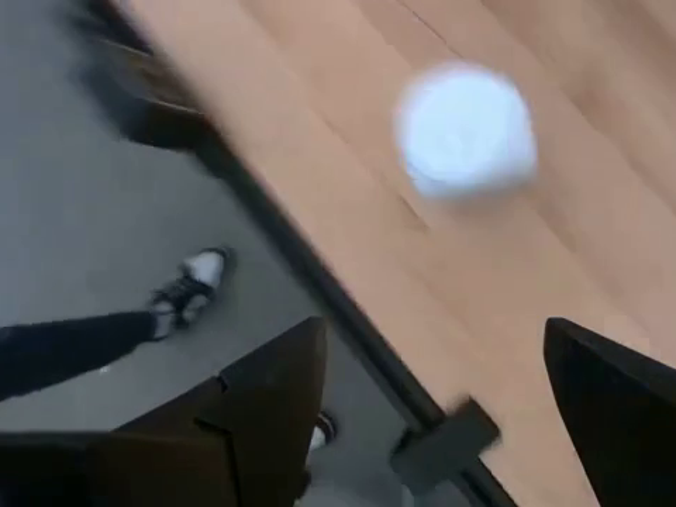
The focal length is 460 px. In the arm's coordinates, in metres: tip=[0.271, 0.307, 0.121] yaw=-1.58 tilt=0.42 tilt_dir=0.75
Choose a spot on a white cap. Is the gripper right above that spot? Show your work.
White cap: at (465, 141)
Spot straight below the gripper: (494, 280)
Gap right in the image ~ -0.002 m
Gap up in the image ~ 0.054 m
Image right, in the arm's axes = (cos(yaw), sin(yaw)) = (cos(-1.58), sin(-1.58)) = (-0.009, -1.000)
Image up, in the arm's axes = (-sin(yaw), cos(yaw)) = (1.000, -0.009)
Move = gap right * image right + gap up * image up = -0.002 * (-0.009, -1.000) + 0.054 * (1.000, -0.009) = (0.054, 0.002) m
Target = tip + move = (0.271, 0.307) + (0.054, 0.002) = (0.325, 0.309) m
Distance to move = sqrt(0.054**2 + 0.002**2) = 0.054 m
Lined up (within 0.02 m)? 0.054 >= 0.02, so no
